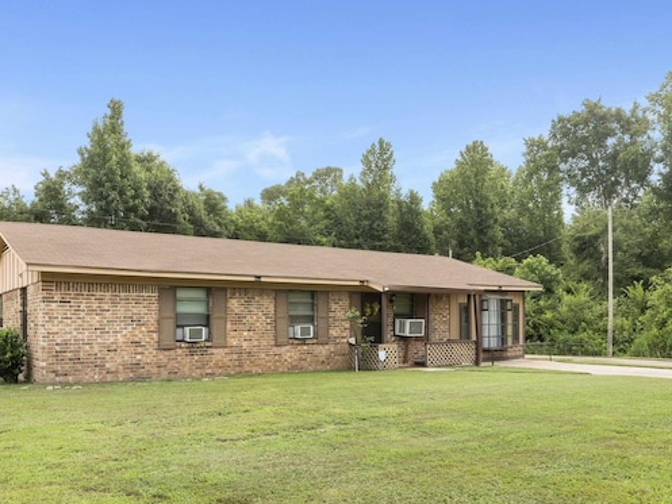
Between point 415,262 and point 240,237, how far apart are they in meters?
20.0

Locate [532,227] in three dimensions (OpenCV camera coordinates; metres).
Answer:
(12.56, -1.57, 41.46)

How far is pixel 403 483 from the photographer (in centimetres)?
498

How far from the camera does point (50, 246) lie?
13.4 meters

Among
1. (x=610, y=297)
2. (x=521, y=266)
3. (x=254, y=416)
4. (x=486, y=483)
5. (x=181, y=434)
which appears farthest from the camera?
(x=521, y=266)

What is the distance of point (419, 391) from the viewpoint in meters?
11.0

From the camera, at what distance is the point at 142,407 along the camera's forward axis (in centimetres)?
889

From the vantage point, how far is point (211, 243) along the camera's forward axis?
18.4m

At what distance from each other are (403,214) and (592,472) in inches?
1373

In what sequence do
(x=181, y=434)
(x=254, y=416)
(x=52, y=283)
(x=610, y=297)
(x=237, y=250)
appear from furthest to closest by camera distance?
1. (x=610, y=297)
2. (x=237, y=250)
3. (x=52, y=283)
4. (x=254, y=416)
5. (x=181, y=434)

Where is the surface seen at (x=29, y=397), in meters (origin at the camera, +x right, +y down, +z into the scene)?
(-4.91, 2.34, 9.94)

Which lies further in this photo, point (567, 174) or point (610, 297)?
point (567, 174)

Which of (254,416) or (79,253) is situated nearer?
(254,416)

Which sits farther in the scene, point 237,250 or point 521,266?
point 521,266

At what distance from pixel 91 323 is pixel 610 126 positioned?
3838 cm

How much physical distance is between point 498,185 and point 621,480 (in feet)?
127

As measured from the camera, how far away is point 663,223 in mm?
34565

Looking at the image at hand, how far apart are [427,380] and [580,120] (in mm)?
34485

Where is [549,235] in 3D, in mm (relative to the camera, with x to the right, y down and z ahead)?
(13493, -1031, 40915)

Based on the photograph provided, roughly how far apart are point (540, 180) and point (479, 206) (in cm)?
567

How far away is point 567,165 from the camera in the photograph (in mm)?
43489

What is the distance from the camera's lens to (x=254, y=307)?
49.9ft

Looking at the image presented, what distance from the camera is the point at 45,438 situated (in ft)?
21.6
